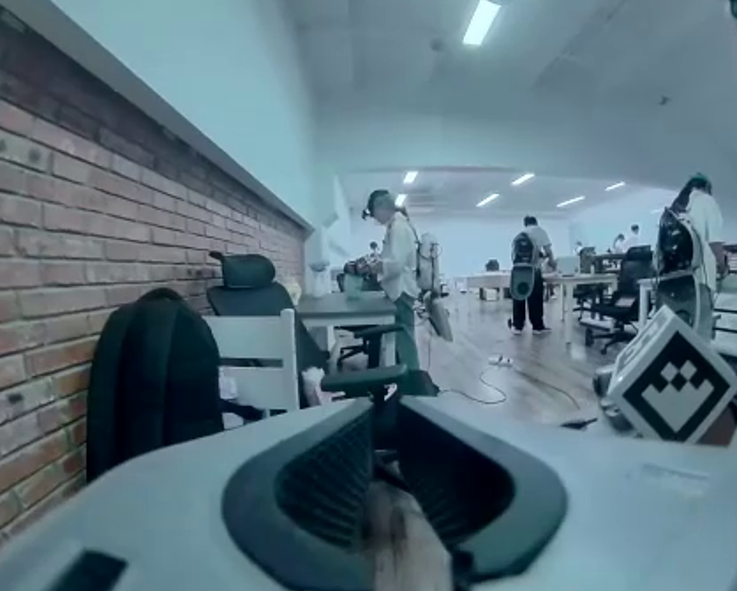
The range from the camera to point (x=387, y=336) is 1.30 metres.
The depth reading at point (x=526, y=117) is 2.60 metres.
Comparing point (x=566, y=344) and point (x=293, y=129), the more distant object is point (x=566, y=344).
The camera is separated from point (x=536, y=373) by 1.99 metres.
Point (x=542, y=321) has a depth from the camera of 3.09 metres.
